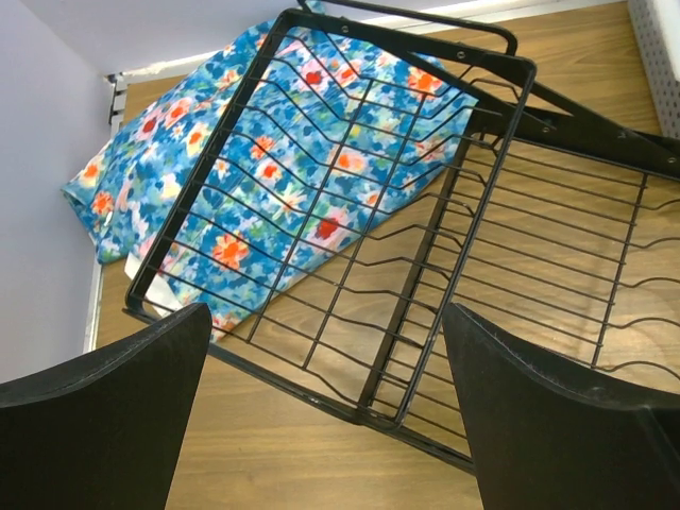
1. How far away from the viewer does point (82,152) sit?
Roughly 49.9 centimeters.
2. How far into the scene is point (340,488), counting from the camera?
Roughly 35.0 centimeters.
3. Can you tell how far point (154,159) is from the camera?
42.5 centimeters or so.
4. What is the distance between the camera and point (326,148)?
Roughly 40.3 centimeters.
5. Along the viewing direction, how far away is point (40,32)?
About 45.7 centimeters from the camera.
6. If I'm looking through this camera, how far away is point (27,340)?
It's roughly 40.8 centimeters from the lens.
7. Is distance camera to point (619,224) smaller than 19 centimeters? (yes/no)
No.
